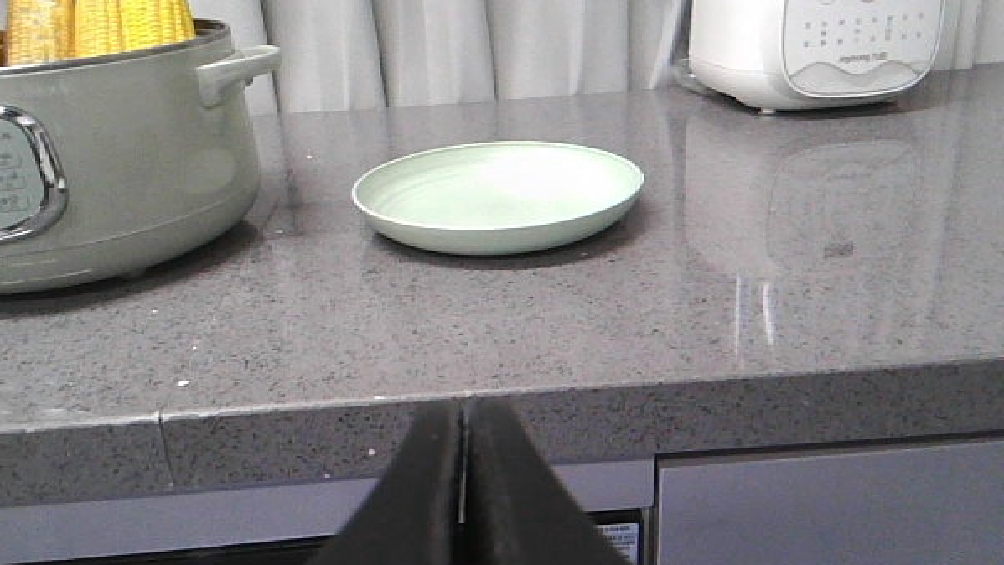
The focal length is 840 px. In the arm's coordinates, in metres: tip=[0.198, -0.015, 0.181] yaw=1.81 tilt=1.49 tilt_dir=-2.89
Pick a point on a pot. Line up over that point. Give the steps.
Pot: at (82, 168)
Spot straight below the gripper: below the picture
Error right in the picture ≈ -0.209 m
Error up in the picture ≈ 0.338 m
Picture right, in the arm's axes = (cos(yaw), sin(yaw)) = (cos(1.81), sin(1.81)) = (-0.237, 0.972)
Picture up, in the arm's axes = (-sin(yaw), cos(yaw)) = (-0.972, -0.237)
Move = error right × picture right + error up × picture up = -0.209 × (-0.237, 0.972) + 0.338 × (-0.972, -0.237) = (-0.279, -0.283) m
Goal = tip + move = (0.198, -0.015) + (-0.279, -0.283) = (-0.081, -0.298) m
Distance to move = √((-0.279)² + (-0.283)²) = 0.397 m
Lined up before the move (within 0.02 m)? 0.397 ≥ 0.02, so no
